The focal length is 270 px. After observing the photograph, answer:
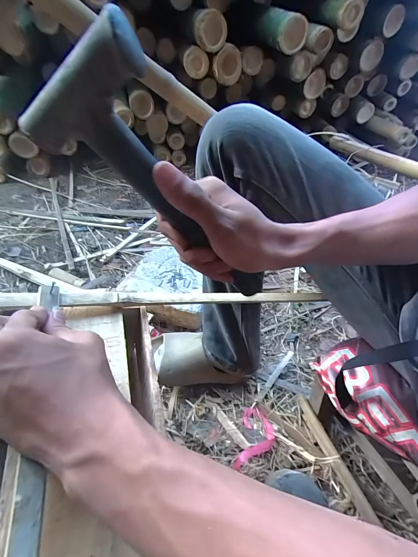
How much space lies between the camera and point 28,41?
936mm

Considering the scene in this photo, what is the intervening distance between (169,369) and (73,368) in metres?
0.384

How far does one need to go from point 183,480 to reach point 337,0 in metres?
1.374

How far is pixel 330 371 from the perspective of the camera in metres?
0.434

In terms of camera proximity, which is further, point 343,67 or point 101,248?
point 343,67

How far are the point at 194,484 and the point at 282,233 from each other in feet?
0.609

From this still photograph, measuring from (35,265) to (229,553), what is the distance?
0.855m

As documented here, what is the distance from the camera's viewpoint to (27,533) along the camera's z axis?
168 millimetres

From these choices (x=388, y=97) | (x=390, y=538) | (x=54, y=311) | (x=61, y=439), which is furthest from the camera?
(x=388, y=97)

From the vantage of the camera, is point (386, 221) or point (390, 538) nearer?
point (390, 538)

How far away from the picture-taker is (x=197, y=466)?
15.4cm

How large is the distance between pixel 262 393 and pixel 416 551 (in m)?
0.496

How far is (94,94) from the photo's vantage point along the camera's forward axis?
0.469 ft

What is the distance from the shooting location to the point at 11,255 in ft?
2.601

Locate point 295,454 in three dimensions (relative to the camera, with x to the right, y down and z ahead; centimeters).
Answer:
(16.6, 33.7, 52.1)

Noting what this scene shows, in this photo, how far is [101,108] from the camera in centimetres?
15.3

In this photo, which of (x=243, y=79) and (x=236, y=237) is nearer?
(x=236, y=237)

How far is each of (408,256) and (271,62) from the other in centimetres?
111.5

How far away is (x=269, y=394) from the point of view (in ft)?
1.987

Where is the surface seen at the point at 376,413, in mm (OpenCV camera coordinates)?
(232, 186, 374)

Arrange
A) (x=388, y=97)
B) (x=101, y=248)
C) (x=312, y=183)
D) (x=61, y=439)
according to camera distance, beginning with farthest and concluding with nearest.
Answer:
(x=388, y=97), (x=101, y=248), (x=312, y=183), (x=61, y=439)

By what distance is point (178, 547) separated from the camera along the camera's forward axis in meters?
0.131

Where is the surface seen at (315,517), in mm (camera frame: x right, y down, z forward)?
(53, 119, 136)
